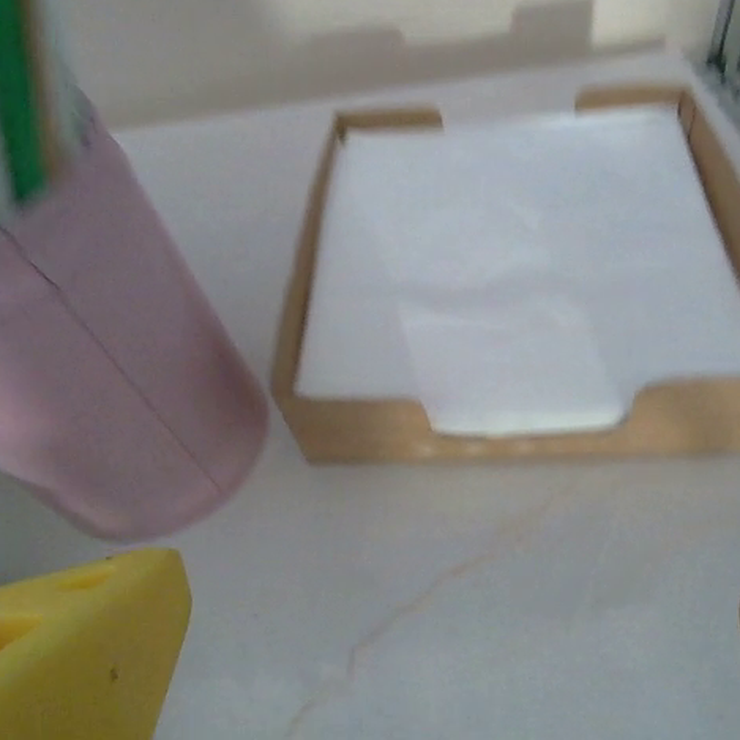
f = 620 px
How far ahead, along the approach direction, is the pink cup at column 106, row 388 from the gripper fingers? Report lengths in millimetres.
108 mm or so.

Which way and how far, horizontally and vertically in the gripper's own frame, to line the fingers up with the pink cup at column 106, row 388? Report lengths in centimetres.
It's 11.8 cm left and 2.7 cm down.

